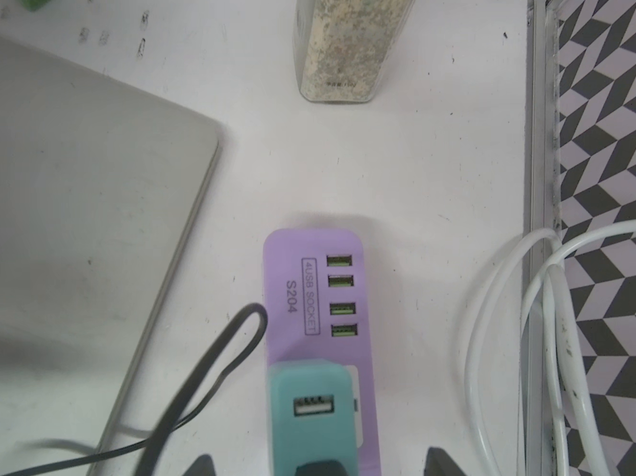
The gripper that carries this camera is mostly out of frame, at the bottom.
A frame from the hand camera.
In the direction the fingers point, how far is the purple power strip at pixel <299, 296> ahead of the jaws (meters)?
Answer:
0.073
